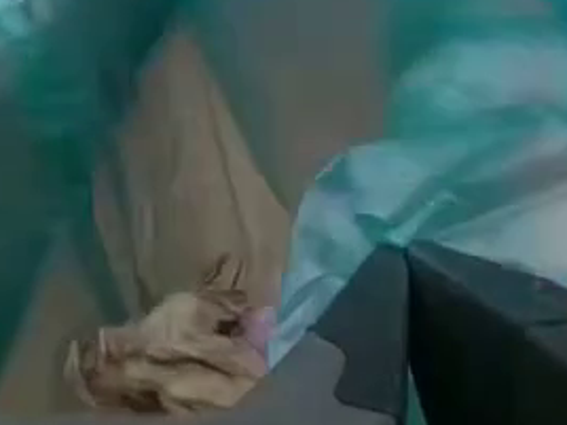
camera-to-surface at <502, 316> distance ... 2.6 inches
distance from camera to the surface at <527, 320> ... 2.4 inches
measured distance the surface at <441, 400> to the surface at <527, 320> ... 0.6 inches
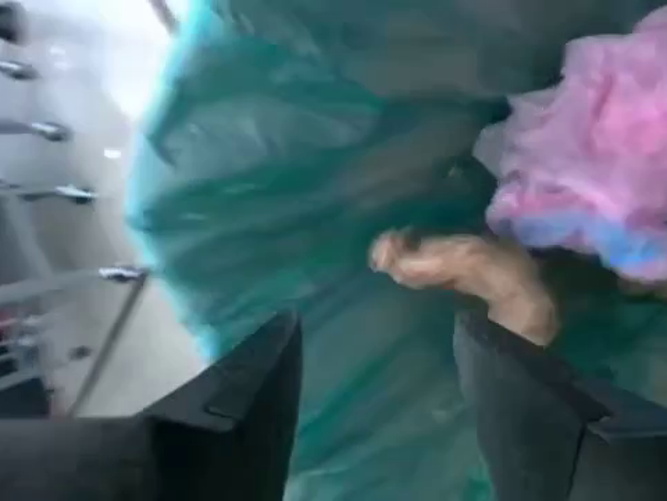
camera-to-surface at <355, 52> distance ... 5.9 inches
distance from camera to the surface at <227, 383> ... 2.7 inches
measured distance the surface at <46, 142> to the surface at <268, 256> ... 126.4 inches
